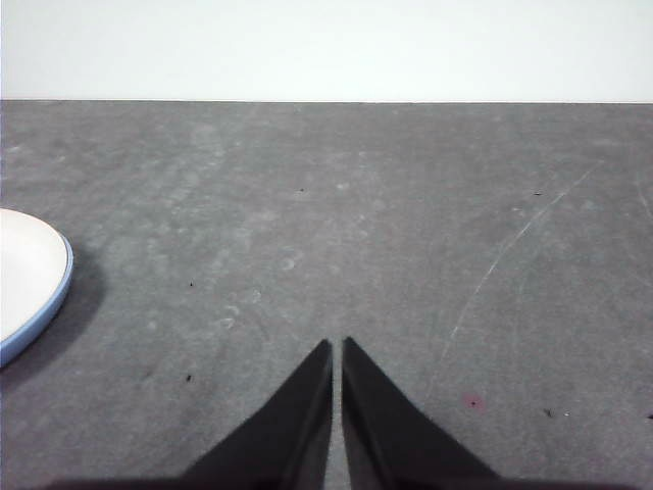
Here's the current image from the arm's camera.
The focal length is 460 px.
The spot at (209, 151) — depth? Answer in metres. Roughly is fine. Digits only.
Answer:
0.55
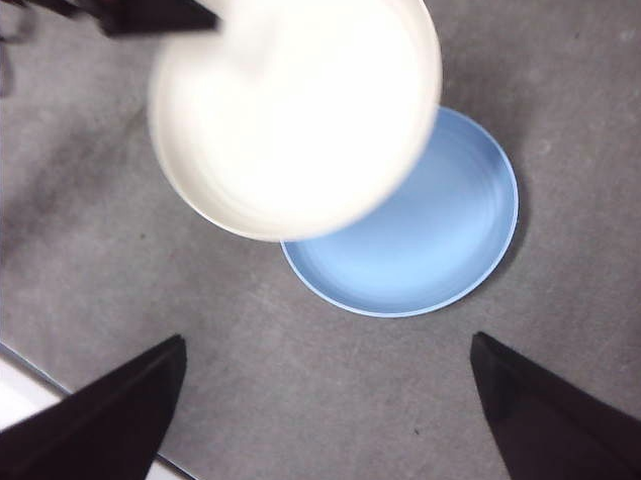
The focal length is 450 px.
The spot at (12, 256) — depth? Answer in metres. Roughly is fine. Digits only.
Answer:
0.49
